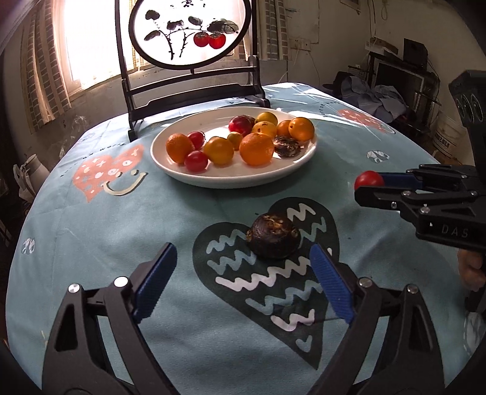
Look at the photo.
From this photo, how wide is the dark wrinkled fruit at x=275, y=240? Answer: About 4.6 centimetres.
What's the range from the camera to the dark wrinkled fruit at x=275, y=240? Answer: About 14.7 centimetres.
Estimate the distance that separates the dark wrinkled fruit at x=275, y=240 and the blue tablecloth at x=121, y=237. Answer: About 16.4 centimetres.
